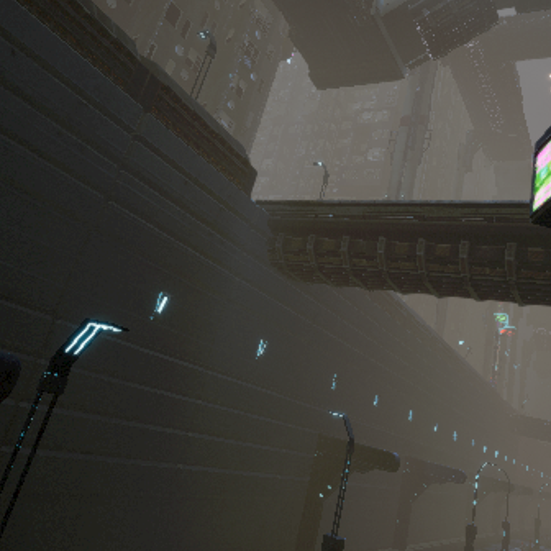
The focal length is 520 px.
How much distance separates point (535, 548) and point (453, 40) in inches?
1867

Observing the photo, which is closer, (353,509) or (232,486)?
(232,486)

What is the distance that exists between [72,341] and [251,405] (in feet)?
42.2

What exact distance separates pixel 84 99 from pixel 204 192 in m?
4.89

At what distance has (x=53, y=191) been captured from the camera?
12.5m

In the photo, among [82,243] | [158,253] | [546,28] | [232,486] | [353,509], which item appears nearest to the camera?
[82,243]

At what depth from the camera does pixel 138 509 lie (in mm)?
16272

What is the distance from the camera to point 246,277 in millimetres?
19080

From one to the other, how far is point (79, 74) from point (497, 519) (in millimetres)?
59887

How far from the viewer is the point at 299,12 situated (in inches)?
1109

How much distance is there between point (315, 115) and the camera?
72.0 m

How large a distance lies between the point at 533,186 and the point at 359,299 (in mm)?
20599

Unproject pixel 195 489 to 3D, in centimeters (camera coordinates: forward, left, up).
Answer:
(1792, 241, -649)

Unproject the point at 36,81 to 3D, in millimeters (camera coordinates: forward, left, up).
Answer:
(11793, 5443, 4499)

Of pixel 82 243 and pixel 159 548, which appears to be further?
pixel 159 548

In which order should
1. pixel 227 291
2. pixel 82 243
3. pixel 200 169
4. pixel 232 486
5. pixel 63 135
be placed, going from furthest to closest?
pixel 232 486, pixel 227 291, pixel 200 169, pixel 82 243, pixel 63 135

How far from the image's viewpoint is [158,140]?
14949 millimetres

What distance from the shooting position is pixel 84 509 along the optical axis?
14718 millimetres

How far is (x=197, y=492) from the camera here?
1800cm

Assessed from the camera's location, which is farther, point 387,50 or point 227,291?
point 387,50

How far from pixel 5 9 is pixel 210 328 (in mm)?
10923

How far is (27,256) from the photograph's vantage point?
1247 centimetres

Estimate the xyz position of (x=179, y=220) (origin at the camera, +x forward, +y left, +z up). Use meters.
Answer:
(16.02, 2.86, 1.76)
